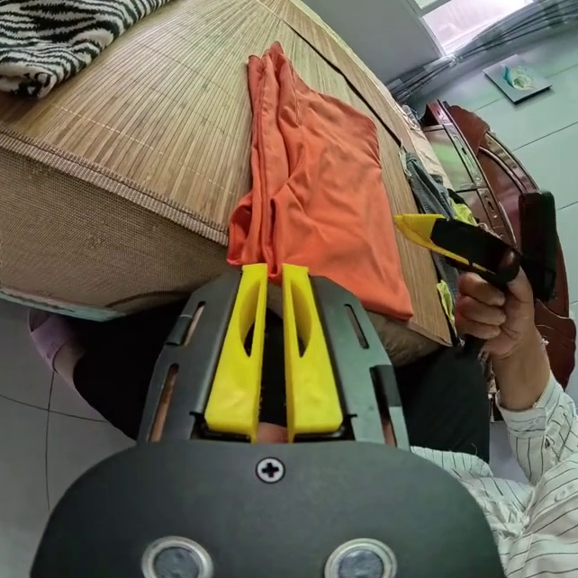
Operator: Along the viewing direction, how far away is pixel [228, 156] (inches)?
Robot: approx. 8.1 in
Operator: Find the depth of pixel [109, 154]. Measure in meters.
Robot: approx. 0.126 m
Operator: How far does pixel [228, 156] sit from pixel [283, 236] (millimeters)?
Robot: approx. 94 mm
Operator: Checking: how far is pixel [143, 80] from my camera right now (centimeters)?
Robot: approx. 15.3 cm
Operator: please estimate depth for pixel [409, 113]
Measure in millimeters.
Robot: approx. 1594 mm
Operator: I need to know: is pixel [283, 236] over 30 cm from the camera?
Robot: no
